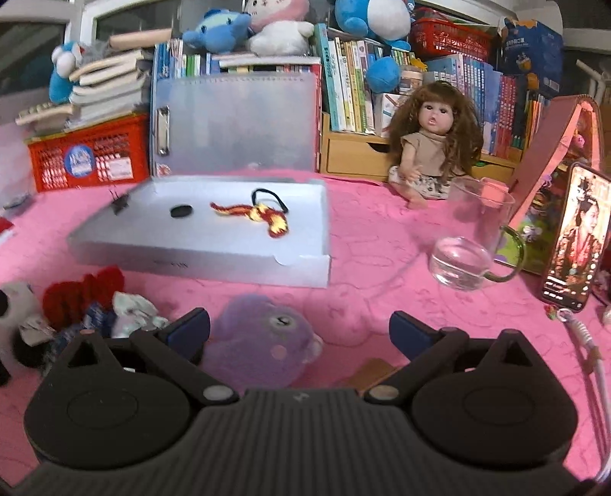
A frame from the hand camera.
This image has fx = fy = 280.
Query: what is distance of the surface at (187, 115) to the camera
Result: around 19.1 in
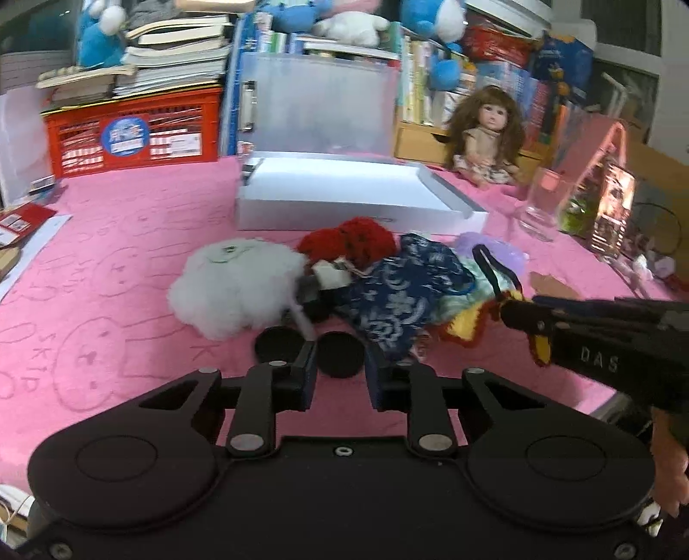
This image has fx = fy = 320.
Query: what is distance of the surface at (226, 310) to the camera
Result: around 7.5 in
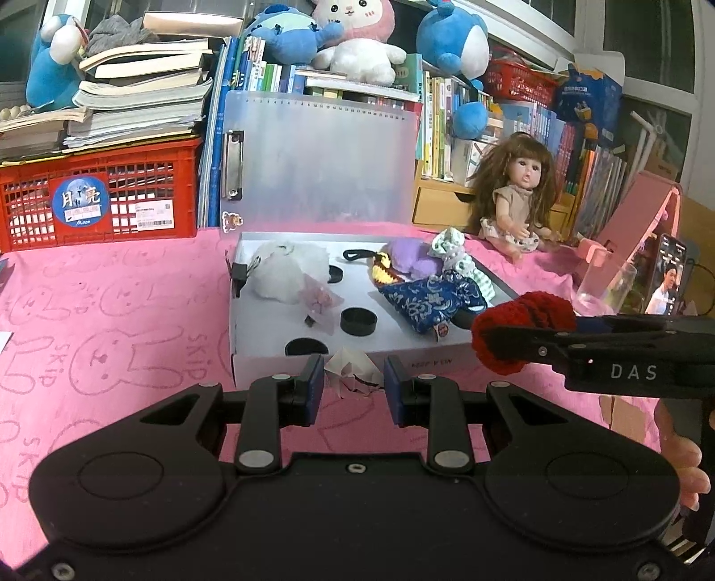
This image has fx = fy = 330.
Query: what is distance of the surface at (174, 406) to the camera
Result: around 3.0 in
